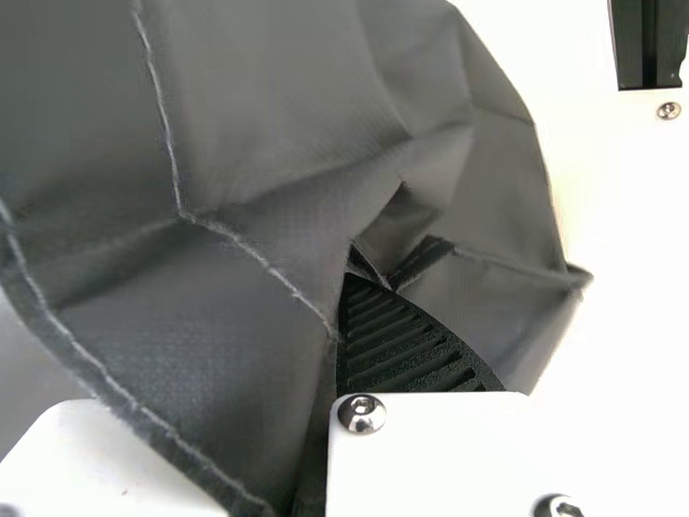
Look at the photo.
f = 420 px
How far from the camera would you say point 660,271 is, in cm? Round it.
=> ~29 cm
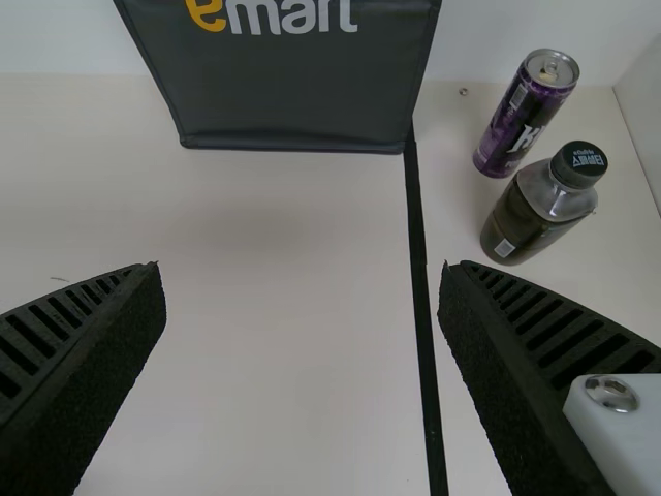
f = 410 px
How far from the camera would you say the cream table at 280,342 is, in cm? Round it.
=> ~43 cm
